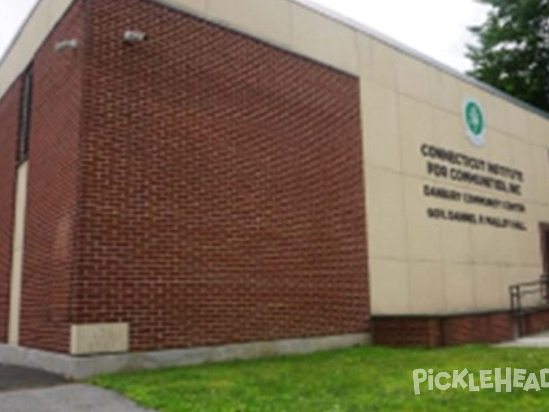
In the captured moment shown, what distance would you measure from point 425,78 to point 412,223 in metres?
3.87

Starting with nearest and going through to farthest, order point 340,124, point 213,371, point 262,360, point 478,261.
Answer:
1. point 213,371
2. point 262,360
3. point 340,124
4. point 478,261

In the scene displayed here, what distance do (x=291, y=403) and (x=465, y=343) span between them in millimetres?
7017

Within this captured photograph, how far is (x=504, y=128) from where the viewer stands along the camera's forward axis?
17.2 metres

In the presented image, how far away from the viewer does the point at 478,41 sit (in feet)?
106

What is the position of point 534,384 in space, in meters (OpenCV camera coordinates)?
(2.79, 1.92, 6.45)

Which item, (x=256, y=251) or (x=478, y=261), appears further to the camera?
(x=478, y=261)

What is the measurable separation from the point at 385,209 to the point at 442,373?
19.0 ft

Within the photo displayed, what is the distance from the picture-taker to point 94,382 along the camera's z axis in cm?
728

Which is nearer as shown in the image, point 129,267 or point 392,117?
point 129,267

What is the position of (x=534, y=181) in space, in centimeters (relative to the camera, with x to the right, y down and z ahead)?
(783, -73, 1808)

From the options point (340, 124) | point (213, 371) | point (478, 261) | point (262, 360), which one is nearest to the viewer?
point (213, 371)

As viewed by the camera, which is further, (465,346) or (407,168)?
(407,168)

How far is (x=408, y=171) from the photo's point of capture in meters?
13.6

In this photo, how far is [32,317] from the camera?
982 centimetres

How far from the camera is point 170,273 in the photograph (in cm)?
883

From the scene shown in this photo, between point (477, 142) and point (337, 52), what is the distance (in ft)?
18.1

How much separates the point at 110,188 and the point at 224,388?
3.48 m

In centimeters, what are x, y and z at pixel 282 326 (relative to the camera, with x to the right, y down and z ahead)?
(13, 202, 1022)

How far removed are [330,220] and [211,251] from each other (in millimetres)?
2986

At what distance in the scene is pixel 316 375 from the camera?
24.7 feet

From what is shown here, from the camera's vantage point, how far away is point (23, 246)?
1081 cm

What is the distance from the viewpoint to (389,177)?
1307 cm
